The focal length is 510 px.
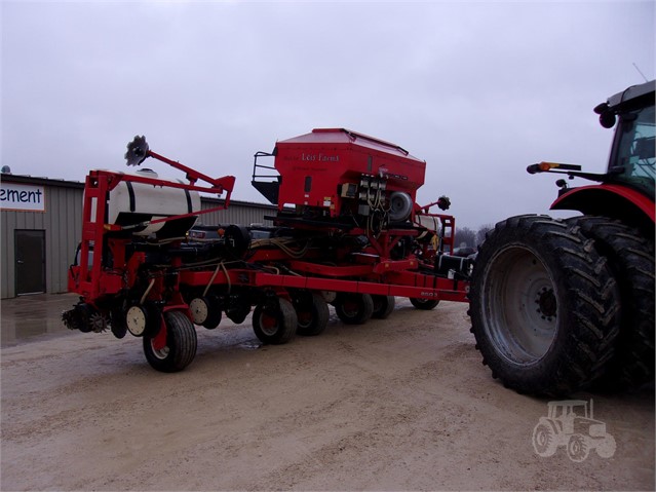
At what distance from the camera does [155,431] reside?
12.4ft

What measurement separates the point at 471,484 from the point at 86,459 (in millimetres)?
2435

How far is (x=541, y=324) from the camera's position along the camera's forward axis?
444cm

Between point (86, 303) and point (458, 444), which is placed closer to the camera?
point (458, 444)

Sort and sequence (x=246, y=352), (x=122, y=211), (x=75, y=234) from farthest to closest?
1. (x=75, y=234)
2. (x=246, y=352)
3. (x=122, y=211)

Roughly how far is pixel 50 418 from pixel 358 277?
419cm

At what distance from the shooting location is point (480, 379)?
15.8 ft

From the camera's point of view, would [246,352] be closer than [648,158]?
No

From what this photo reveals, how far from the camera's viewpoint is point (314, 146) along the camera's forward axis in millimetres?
6699

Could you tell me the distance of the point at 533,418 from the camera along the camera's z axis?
12.4 feet

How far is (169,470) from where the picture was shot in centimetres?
315

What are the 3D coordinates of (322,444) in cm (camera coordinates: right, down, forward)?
(-4, 136, 350)

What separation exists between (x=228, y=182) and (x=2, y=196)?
335 inches

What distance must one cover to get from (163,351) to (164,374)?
248 mm

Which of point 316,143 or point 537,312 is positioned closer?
point 537,312

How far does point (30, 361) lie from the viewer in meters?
5.99

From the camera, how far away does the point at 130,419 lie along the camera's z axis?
13.2ft

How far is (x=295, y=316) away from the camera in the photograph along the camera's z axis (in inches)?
262

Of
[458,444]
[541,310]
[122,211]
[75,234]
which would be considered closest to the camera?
[458,444]

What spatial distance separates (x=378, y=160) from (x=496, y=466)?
447 centimetres

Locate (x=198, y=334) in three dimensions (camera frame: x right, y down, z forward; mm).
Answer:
(-1897, 1295, 7488)

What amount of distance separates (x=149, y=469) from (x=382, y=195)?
469 cm

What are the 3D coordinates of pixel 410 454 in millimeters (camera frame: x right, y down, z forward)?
(533, 1352, 3312)
